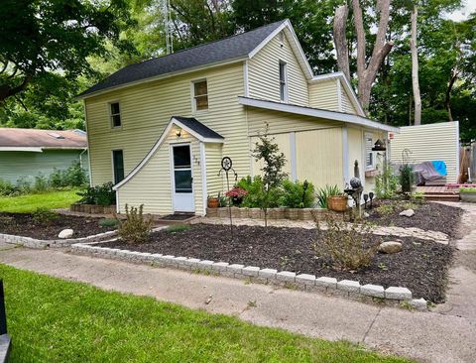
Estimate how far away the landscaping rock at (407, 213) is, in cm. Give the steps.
Endpoints: (399, 215), (414, 211)
Real size ≈ 40.2 cm
Size in the image = √((414 - 399)² + (215 - 211)²) = 16 px
Focal length ≈ 320 px
Depth = focal length · real size / size in the image = 320 · 40.2 / 16 = 804.0 cm
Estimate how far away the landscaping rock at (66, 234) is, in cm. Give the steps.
Endpoints: (57, 234), (74, 232)
Real size ≈ 38.4 cm
Size in the image = √((74 - 57)² + (234 - 232)²) = 17 px
Depth = focal length · real size / size in the image = 320 · 38.4 / 17 = 722.8 cm
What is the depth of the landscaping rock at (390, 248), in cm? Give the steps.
Endpoints: (378, 247), (402, 247)
Real size ≈ 39.2 cm
Size in the image = 402 - 378 = 24 px
Depth = focal length · real size / size in the image = 320 · 39.2 / 24 = 522.7 cm
